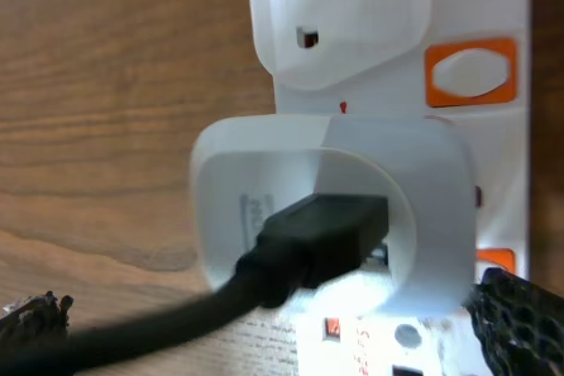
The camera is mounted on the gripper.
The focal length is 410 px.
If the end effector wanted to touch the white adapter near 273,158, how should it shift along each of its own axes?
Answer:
right by 5 mm; up by 34 mm; forward by 14 mm
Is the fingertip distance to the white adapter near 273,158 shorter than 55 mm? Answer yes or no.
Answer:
yes
